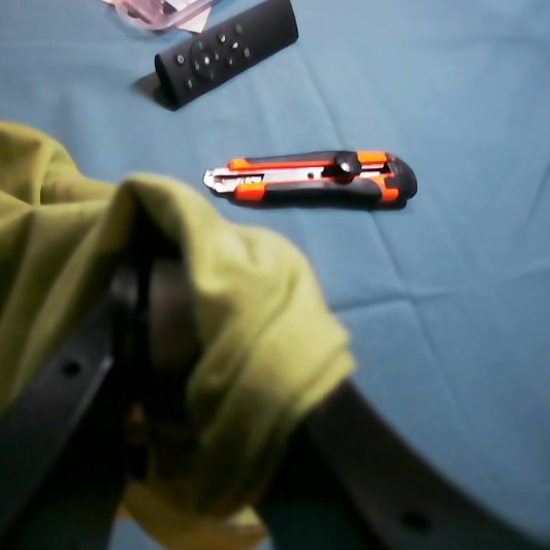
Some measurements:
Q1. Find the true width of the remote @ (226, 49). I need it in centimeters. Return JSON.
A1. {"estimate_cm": 3.9}

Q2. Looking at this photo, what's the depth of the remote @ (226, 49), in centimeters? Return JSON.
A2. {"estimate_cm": 43.7}

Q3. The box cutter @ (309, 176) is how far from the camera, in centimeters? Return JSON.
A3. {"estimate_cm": 40.6}

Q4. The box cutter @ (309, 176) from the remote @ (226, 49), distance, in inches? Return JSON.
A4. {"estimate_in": 4.9}

